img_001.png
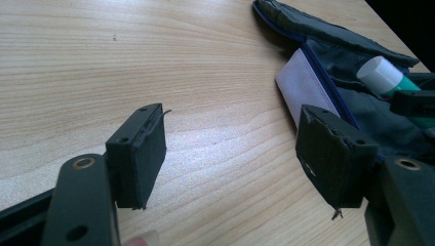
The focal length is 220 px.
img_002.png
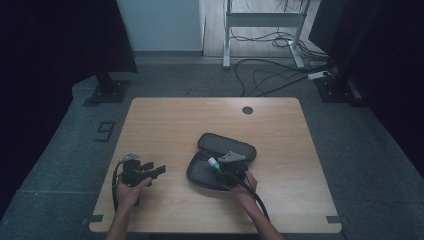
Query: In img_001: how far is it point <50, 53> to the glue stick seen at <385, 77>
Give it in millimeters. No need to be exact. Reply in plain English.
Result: ~264 mm
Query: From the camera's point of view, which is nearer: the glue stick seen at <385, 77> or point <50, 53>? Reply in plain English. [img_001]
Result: Point <50, 53> is nearer.
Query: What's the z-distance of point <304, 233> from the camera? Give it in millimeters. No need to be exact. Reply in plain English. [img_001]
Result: 145 mm, roughly.
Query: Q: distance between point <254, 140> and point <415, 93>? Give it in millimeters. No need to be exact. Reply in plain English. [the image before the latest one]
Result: About 153 mm apart.
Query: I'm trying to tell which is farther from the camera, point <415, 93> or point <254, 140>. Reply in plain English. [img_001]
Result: My answer is point <415, 93>.
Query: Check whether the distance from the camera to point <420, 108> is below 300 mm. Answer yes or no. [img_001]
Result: Yes
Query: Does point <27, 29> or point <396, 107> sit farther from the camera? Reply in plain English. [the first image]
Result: point <396, 107>
